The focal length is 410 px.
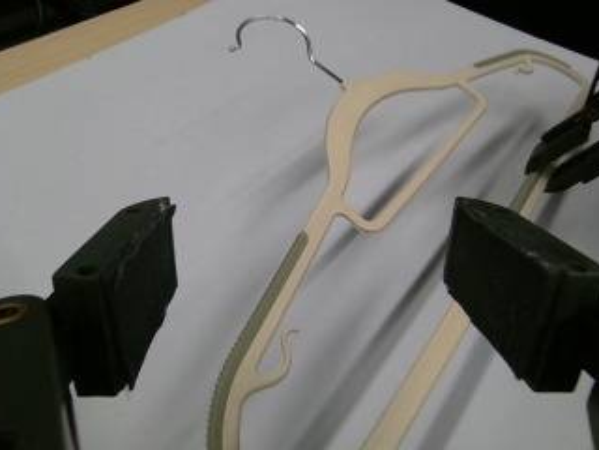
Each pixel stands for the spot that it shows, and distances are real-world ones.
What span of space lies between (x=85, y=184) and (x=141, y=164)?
0.141ft

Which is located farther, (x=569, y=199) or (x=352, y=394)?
(x=569, y=199)

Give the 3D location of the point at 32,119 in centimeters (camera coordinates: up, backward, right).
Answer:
(8.8, -33.0, -22.3)

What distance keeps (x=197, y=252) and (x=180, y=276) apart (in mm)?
20

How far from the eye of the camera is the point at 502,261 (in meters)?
0.09

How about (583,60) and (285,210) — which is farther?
(583,60)

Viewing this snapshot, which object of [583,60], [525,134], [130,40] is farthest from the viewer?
[583,60]

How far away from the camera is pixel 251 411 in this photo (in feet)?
0.70

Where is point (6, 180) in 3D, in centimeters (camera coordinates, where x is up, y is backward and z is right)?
(3.2, -28.8, -21.5)

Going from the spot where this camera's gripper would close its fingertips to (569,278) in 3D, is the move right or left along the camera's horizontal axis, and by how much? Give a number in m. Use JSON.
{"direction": "right", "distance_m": 0.041}

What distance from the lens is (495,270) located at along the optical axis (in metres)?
0.09

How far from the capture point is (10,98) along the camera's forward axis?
34.2 centimetres

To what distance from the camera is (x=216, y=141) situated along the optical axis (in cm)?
33.3

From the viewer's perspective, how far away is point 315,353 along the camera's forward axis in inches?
9.30

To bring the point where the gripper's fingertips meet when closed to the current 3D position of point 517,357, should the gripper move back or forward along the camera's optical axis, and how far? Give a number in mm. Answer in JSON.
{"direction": "back", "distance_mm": 30}

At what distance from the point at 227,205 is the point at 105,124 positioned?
135 millimetres

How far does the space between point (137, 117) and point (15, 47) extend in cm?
20.4

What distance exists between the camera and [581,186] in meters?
0.34

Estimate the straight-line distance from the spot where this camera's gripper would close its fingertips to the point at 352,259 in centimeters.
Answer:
17.0

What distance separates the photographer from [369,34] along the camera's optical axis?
0.46 m

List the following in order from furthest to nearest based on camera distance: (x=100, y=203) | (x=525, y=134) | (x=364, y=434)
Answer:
1. (x=525, y=134)
2. (x=100, y=203)
3. (x=364, y=434)

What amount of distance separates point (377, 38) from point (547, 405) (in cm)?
38.6

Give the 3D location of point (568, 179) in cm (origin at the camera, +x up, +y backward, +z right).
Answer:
(2.8, -25.2, 16.4)

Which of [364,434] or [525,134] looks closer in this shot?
[364,434]

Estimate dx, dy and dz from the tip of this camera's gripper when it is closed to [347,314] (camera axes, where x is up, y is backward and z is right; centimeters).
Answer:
(-5.3, -14.1, 2.3)

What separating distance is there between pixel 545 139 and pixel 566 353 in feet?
0.72

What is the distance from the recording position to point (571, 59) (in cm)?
46.0
